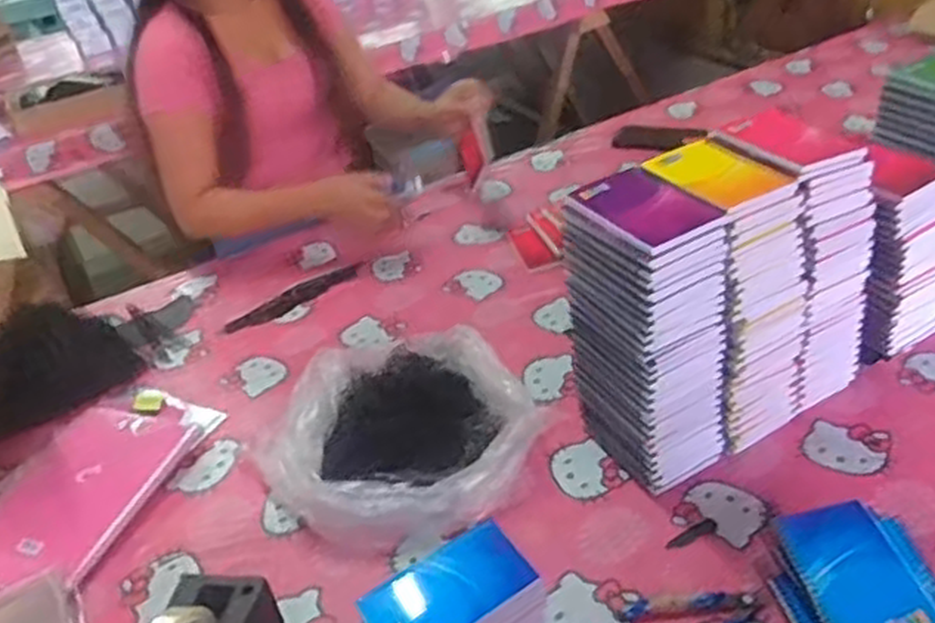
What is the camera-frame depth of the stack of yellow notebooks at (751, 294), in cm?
86.6
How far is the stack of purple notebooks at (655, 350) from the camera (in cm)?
82.3
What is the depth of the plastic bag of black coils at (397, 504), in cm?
88.9
